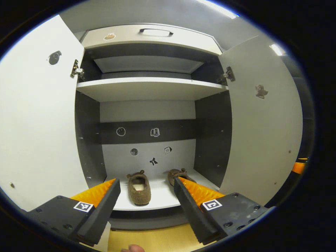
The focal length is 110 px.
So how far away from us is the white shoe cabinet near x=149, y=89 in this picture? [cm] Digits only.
36.0
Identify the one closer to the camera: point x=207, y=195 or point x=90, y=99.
point x=207, y=195
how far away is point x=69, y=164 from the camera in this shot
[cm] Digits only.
16.7
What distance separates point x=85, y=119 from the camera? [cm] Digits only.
30.1
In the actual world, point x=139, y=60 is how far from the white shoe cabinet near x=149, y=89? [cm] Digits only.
21.7
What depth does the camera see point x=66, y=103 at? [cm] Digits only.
17.2
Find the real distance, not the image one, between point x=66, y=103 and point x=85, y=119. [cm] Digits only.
14.2
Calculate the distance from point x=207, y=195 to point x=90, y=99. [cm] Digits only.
47.0
